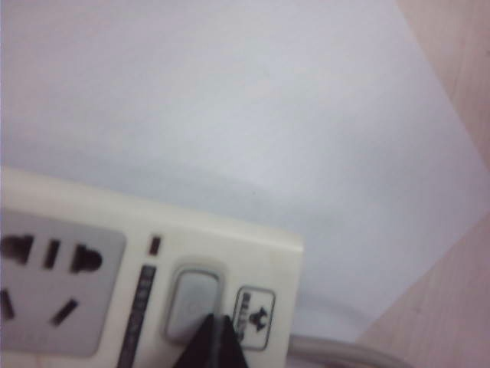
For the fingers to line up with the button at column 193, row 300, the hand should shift 0.006 m to the left.
